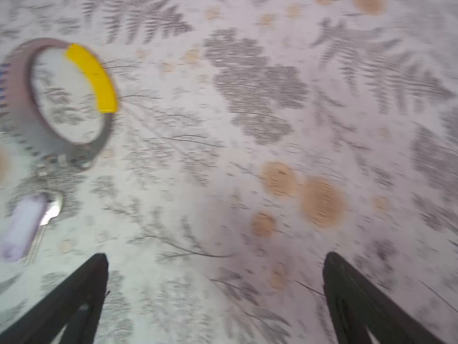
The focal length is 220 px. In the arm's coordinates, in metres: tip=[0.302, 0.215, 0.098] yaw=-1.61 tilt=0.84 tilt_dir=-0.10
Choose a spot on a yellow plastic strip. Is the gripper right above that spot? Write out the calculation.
Yellow plastic strip: pixel (77, 52)
Going straight down, the gripper lands at: (205, 251)
Offset right in the picture ≈ -0.129 m
Offset up in the picture ≈ 0.168 m
Picture right, in the arm's axes = (cos(yaw), sin(yaw)) = (cos(-1.61), sin(-1.61)) = (-0.039, -0.999)
Picture up, in the arm's axes = (-sin(yaw), cos(yaw)) = (0.999, -0.039)
Move = offset right × picture right + offset up × picture up = -0.129 × (-0.039, -0.999) + 0.168 × (0.999, -0.039) = (0.173, 0.122) m
Goal = tip + move = (0.302, 0.215) + (0.173, 0.122) = (0.475, 0.337) m
Length of the move = √(0.173² + 0.122²) = 0.212 m
Lined up (within 0.02 m)? 0.212 ≥ 0.02, so no
